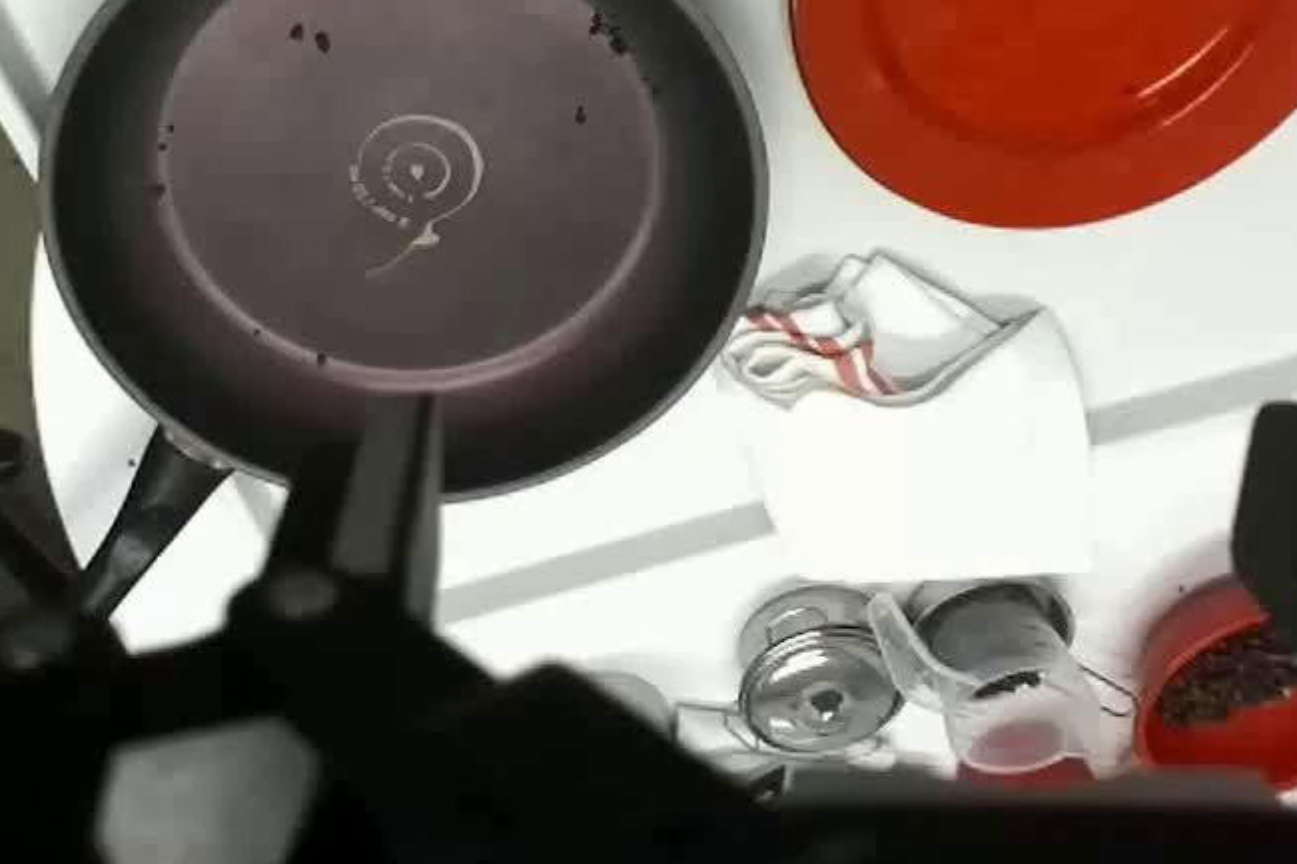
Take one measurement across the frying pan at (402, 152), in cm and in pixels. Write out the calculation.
Actual span ~ 31.4 cm
Edge pixels: (61, 293), (739, 81)
Apparent span = sqrt((739 - 61)**2 + (293 - 81)**2) = 710 px
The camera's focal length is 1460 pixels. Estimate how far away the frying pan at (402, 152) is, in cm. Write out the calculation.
Depth = focal length * actual span / apparent span = 1460 * 31.4 / 710 = 64.6 cm
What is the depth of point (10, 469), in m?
1.672
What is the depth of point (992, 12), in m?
0.651
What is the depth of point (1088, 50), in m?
0.664
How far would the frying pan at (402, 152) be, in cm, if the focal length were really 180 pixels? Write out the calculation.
Depth = focal length * actual span / apparent span = 180 * 31.4 / 710 = 8.0 cm
